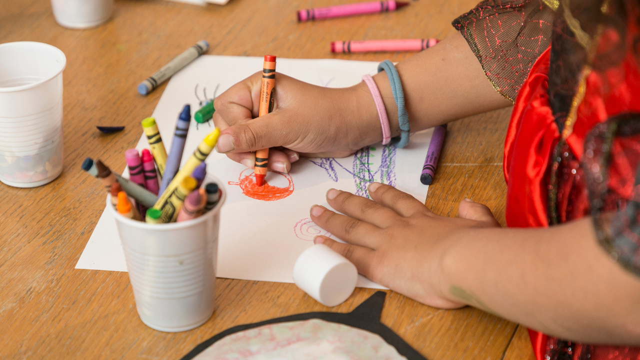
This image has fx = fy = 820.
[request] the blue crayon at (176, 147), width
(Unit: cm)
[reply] 0.8 centimetres
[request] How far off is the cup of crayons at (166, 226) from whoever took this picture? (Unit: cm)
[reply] 44.9 centimetres
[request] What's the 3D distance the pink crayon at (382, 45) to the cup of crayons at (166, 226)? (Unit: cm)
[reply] 41.1 centimetres
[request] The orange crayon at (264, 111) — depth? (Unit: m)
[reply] 0.629 metres
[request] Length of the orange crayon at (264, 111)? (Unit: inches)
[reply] 3.9 inches
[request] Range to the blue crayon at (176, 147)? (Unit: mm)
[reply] 471 millimetres
